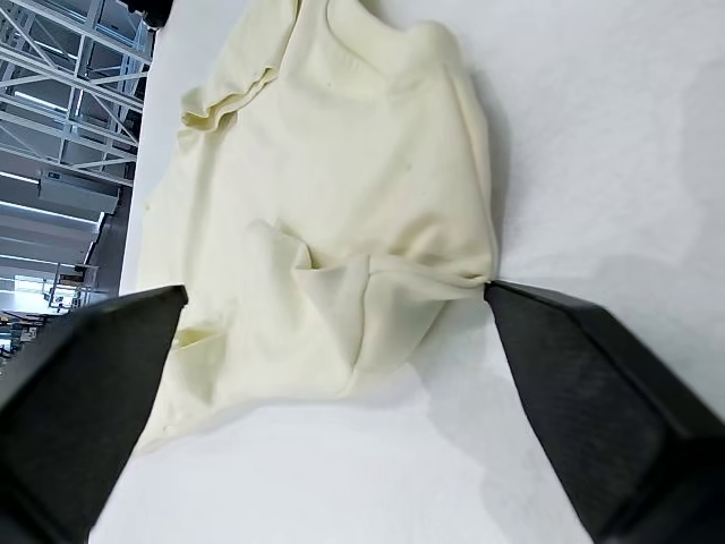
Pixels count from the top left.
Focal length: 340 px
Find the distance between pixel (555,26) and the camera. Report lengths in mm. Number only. 101
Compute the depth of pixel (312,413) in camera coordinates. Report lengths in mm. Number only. 160
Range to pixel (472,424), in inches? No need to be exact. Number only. 4
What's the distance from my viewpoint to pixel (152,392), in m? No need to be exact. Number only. 0.08
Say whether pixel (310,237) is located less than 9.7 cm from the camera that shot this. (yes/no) no
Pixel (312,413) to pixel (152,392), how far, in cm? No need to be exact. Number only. 9
